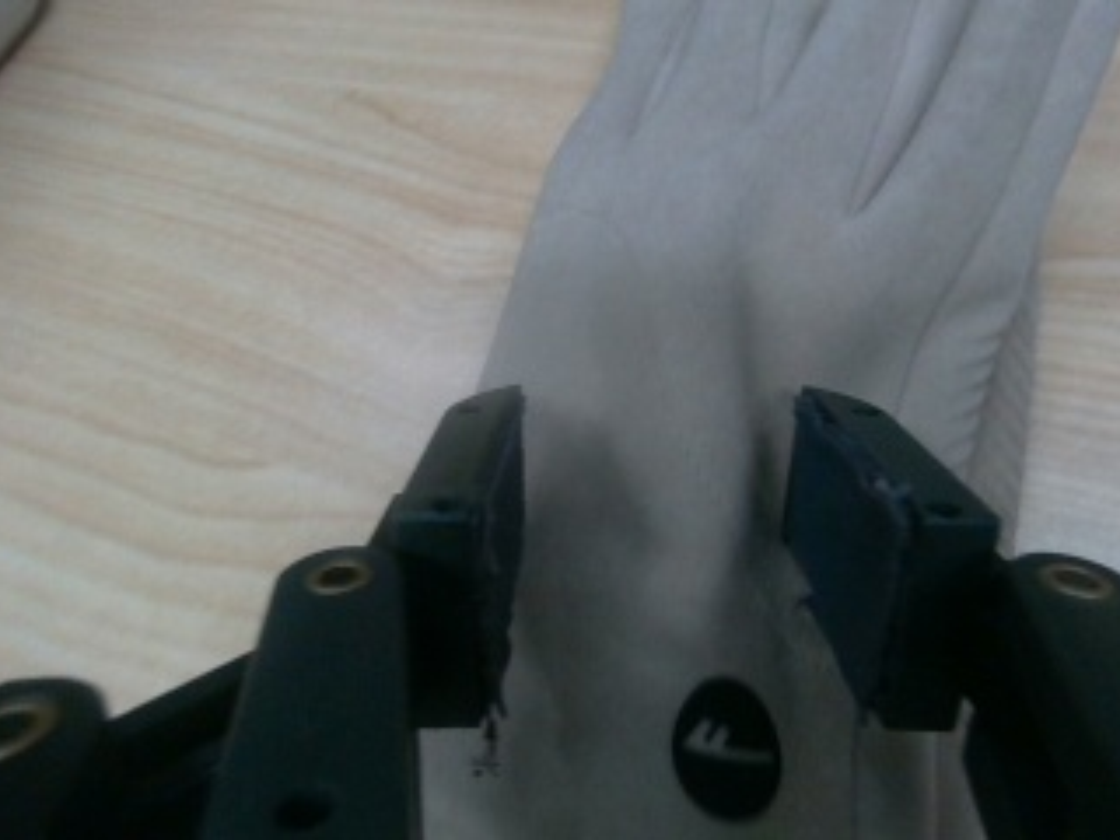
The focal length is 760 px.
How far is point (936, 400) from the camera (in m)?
0.114
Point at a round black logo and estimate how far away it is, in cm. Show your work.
Location: (726, 743)
Opposite edges: (673, 749), (778, 749)
Apparent size = 778 - 673 = 105 px
Physical size ≈ 1.3 cm
Distance = focal length * physical size / apparent size = 760 * 1.3 / 105 = 9.4 cm
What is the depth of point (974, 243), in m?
0.128
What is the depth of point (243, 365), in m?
0.154
